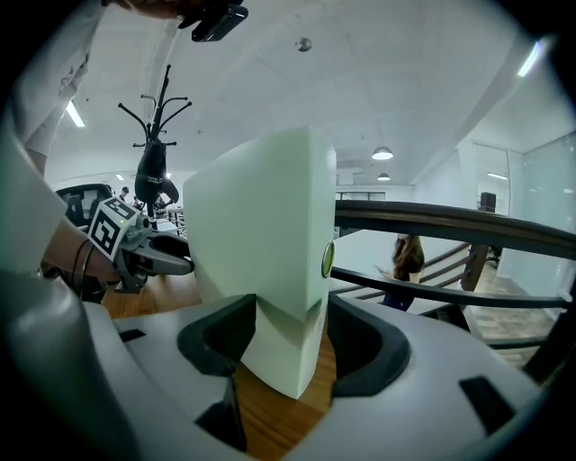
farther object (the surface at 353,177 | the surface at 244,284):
surface at 353,177
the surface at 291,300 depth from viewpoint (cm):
8.8
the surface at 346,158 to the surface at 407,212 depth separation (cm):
515.6
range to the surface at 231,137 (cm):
383.8
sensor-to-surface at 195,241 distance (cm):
14.7
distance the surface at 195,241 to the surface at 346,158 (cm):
664.0
